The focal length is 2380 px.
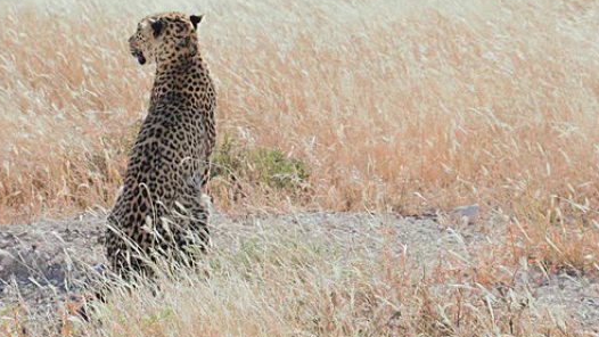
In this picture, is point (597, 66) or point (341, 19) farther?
point (341, 19)

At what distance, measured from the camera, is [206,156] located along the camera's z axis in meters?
9.40

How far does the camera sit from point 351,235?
955 centimetres

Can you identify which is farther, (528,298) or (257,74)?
(257,74)

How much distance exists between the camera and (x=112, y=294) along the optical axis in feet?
25.4

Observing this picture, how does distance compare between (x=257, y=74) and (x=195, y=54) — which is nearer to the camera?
(x=195, y=54)

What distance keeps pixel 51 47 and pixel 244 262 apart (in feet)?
24.9

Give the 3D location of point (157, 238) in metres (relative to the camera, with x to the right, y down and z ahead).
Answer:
(-0.49, 0.24, 8.18)

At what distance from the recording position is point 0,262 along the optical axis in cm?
954

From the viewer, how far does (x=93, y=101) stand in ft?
47.9

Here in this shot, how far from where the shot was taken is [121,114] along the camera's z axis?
44.8 feet

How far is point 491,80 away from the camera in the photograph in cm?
1452

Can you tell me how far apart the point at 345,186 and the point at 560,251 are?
9.40 feet

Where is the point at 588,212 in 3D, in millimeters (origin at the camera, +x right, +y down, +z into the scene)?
(1297, 197, 10672)

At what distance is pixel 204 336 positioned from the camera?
22.0 ft

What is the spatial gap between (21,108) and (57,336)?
22.8 ft

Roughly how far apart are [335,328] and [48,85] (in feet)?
27.7

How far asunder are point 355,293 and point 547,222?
1892mm

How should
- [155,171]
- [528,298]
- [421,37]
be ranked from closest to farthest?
[528,298] < [155,171] < [421,37]

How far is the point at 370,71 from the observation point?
49.4ft

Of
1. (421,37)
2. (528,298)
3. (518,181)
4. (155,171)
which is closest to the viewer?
(528,298)

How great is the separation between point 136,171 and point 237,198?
11.0 ft

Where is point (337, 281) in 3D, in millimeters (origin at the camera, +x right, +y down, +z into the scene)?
(115, 342, 7164)
